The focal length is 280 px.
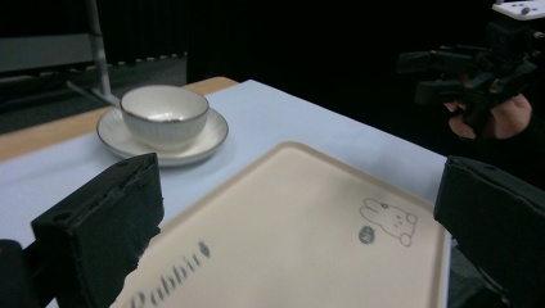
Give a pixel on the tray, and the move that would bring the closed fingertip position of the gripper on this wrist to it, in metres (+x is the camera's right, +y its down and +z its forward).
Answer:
[289,212], offset (0.012, 0.065, 0.236)

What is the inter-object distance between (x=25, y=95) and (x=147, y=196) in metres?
2.18

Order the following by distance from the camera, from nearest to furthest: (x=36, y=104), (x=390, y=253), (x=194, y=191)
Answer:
(x=390, y=253), (x=194, y=191), (x=36, y=104)

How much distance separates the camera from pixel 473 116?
0.36 m

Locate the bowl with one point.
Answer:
(162, 116)

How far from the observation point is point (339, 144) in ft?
1.72

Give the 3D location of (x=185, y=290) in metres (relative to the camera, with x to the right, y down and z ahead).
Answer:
(-0.077, 0.121, 0.246)

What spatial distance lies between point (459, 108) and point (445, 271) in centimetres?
21.7

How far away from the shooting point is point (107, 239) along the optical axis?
0.06 metres

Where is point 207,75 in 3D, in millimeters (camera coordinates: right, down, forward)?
(-384, -470, 1648)

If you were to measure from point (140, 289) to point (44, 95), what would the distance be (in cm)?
201.3

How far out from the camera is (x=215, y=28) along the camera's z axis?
1.48 m

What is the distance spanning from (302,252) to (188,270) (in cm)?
11.9

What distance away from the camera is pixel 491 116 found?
361mm

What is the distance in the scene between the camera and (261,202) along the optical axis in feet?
1.17

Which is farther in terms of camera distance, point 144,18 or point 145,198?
point 144,18

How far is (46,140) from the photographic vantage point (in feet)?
1.37

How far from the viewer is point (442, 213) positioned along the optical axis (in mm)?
85

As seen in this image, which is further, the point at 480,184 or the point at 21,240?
the point at 21,240
